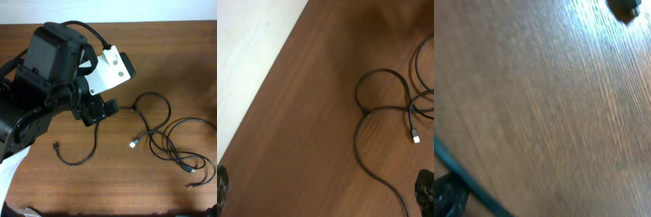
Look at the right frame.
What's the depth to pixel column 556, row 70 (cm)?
roughly 15.4 centimetres
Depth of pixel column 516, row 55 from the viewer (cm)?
roughly 15.2 centimetres
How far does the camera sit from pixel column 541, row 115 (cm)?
roughly 15.6 centimetres
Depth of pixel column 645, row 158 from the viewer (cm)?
roughly 16.3 centimetres
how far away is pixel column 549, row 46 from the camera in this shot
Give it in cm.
roughly 15.2 centimetres
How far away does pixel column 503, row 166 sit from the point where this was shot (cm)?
roughly 15.9 centimetres
